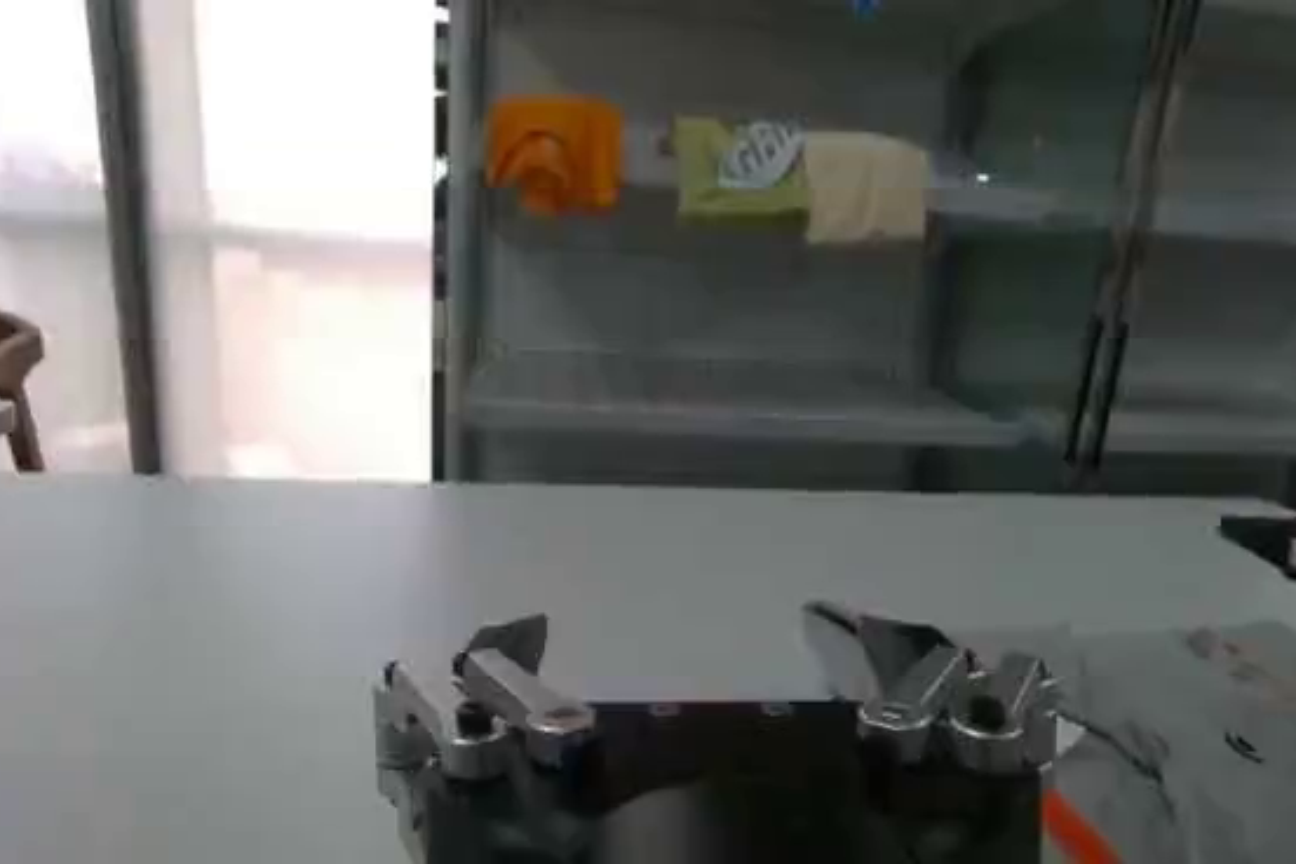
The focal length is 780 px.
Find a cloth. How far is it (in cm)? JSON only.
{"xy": [555, 132], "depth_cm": 104.3}
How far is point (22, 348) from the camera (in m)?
1.275
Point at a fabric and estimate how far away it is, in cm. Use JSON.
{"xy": [738, 160], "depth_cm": 110.2}
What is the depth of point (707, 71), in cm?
144.0
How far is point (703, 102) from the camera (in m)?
1.453
